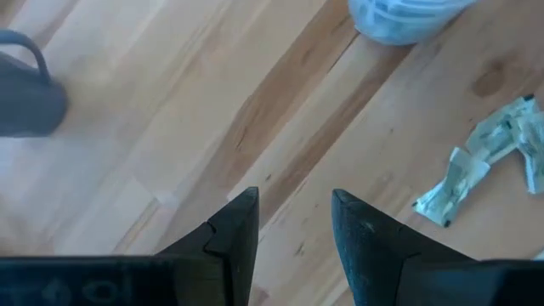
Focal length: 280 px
pre-approach fingertip alignment for the purple mug at [25, 85] (centimetres; count right and up as positive): [-23.7, 3.1]
remaining stroke from the fingertips to the purple mug at [25, 85] (centimetres): 15.8
